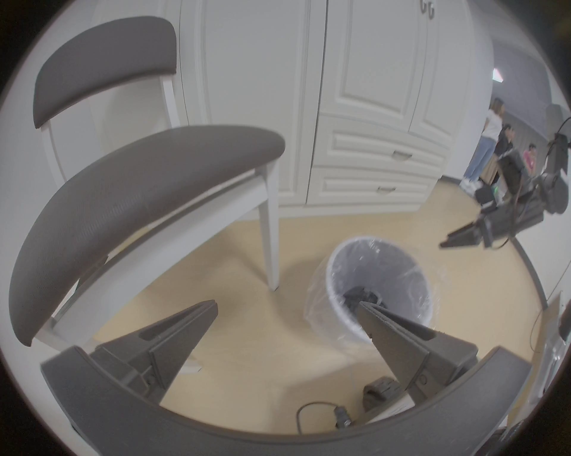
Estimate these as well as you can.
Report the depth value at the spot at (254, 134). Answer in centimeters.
17.3 centimeters
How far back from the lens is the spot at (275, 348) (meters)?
0.351 meters
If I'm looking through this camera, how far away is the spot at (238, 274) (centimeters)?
51.1 centimeters
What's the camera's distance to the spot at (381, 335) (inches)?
2.4 inches
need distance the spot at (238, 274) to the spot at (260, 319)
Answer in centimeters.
17.4 centimeters
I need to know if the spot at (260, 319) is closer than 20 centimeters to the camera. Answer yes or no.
no
